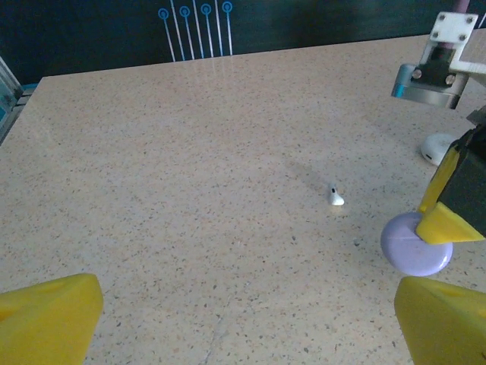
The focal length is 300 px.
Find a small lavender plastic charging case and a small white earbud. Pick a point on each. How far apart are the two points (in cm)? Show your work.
Small lavender plastic charging case: at (411, 255), depth ~ 22.5 cm
Small white earbud: at (336, 199), depth ~ 32.8 cm
Gap in the image plane ~ 4.4 cm
Depth gap = 32.8 - 22.5 = 10.3 cm
Straight-line distance = sqrt(gap in the image plane**2 + depth gap**2) = sqrt(4.4**2 + 10.3**2) = 11.2 cm
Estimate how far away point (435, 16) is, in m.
0.56
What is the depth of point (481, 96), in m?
0.45
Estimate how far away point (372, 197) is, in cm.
34.0
